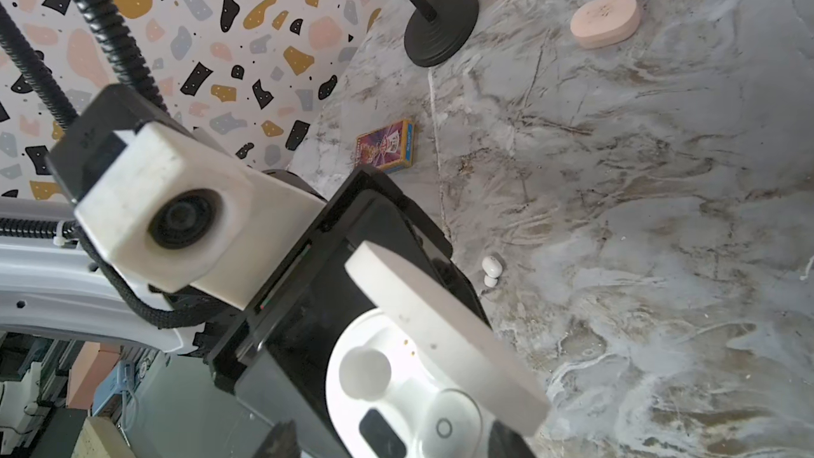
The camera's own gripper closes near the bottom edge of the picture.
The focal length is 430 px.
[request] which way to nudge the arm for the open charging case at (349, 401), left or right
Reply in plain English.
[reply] The lateral correction needed for the open charging case at (349, 401) is to the left.
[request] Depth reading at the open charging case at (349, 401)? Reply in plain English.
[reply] The image puts the open charging case at (349, 401) at a depth of 12.4 cm.
